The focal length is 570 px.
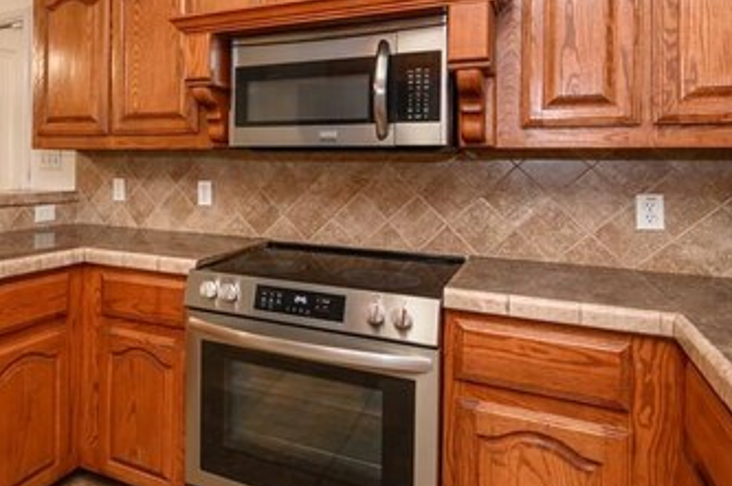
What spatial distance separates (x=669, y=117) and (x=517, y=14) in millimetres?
507

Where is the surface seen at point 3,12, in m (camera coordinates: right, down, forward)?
(-2.07, -1.32, 2.81)

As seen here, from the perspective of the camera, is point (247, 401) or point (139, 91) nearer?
point (247, 401)

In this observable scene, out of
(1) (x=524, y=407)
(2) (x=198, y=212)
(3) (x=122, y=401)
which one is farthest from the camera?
(2) (x=198, y=212)

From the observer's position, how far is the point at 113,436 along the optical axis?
207 centimetres

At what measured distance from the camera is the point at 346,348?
167cm

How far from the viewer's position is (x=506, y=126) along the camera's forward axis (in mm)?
1877

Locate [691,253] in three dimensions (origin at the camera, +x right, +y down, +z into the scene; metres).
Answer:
(0.97, 0.01, 2.08)

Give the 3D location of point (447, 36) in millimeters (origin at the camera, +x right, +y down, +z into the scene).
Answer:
(223, -616, 1721)

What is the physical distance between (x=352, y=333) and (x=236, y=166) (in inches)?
45.6

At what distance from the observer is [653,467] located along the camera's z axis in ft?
5.28

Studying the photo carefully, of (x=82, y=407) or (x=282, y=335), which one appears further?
(x=82, y=407)

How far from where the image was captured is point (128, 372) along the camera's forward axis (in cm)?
202

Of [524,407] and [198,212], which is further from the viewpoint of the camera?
[198,212]

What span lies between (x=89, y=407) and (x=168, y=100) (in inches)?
48.8

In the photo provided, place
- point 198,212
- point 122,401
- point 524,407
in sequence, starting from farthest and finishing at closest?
1. point 198,212
2. point 122,401
3. point 524,407

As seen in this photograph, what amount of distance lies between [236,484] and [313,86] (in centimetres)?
131

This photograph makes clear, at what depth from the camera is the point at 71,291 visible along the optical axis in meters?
2.00

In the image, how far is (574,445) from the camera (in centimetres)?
164

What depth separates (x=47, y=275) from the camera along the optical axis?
1880 millimetres

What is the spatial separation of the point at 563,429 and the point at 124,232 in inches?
75.2

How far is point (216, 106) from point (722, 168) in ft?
5.38

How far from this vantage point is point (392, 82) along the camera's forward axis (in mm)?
1806
